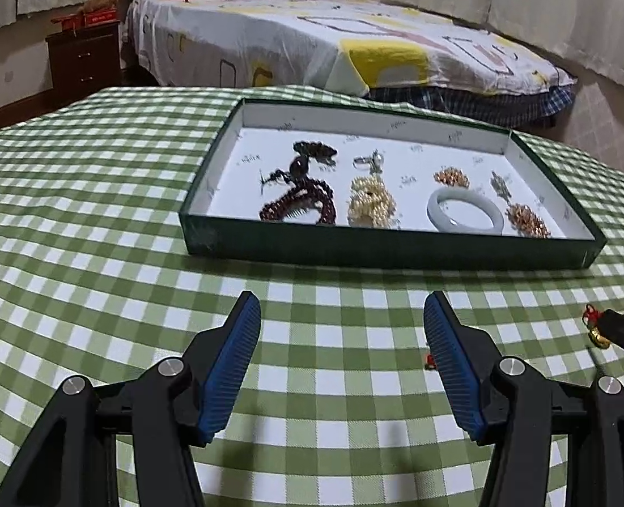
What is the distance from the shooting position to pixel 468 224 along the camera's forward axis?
0.904ft

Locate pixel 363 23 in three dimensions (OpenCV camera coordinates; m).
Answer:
(0.126, -0.598, 0.763)

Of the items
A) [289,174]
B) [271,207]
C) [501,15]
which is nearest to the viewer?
[271,207]

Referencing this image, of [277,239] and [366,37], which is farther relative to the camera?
[366,37]

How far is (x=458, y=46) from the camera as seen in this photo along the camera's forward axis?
846 millimetres

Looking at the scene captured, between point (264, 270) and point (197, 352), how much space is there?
5.42 inches

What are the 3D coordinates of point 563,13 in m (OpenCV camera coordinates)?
(1.142, -1.070, 0.995)

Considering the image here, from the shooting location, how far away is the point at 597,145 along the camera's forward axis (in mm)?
1236

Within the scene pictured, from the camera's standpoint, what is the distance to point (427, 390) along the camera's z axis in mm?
170

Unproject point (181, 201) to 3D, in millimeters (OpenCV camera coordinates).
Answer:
(-107, -39, 267)

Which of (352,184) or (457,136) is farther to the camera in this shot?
(457,136)

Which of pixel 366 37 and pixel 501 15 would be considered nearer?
pixel 366 37

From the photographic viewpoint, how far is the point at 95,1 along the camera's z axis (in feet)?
4.401

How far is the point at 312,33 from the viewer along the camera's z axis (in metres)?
0.541

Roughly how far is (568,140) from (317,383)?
1.863 meters

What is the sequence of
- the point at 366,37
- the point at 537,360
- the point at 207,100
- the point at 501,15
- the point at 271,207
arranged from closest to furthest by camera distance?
the point at 537,360, the point at 271,207, the point at 207,100, the point at 366,37, the point at 501,15

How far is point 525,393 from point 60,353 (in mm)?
217

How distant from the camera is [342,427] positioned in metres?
0.154

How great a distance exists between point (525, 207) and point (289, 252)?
0.223 m

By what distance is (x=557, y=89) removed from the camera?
43.59 inches

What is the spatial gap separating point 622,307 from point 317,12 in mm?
1044

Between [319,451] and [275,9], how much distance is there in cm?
102.7

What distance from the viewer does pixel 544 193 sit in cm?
30.8
